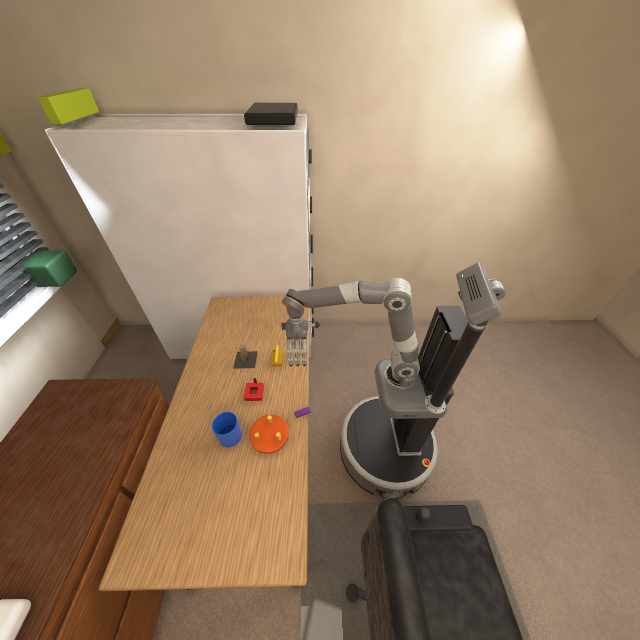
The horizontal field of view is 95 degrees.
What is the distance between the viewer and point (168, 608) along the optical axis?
1469 mm

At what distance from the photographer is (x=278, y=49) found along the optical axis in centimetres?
155.6

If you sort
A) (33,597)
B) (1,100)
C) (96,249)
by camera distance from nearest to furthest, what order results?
(33,597)
(1,100)
(96,249)

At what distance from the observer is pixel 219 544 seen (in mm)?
1063

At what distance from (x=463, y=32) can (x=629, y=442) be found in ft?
9.341

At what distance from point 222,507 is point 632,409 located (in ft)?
9.967

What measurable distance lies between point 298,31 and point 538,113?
148.0cm

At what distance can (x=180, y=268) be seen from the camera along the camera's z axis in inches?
77.06

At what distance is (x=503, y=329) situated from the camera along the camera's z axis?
9.545ft

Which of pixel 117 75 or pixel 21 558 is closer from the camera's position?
pixel 21 558

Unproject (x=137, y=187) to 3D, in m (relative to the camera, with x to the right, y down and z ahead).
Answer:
(-0.994, -0.722, 1.595)

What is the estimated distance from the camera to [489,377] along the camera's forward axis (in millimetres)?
2492

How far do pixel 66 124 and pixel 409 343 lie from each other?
6.683 ft

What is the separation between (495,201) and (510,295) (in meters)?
1.028

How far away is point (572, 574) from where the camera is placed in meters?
1.572

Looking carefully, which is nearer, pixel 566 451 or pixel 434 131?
pixel 434 131

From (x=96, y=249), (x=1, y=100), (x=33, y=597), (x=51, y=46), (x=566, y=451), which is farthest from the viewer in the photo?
(x=96, y=249)

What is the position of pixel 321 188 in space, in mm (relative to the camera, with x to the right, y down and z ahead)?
(11, -923, 2054)

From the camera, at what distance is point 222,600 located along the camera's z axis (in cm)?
149.1

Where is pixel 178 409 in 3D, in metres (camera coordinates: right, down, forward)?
(-0.701, 0.443, 1.451)

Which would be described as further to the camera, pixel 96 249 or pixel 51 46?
pixel 96 249

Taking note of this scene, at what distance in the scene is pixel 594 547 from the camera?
1657 mm

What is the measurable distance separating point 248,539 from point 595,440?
246.6 cm
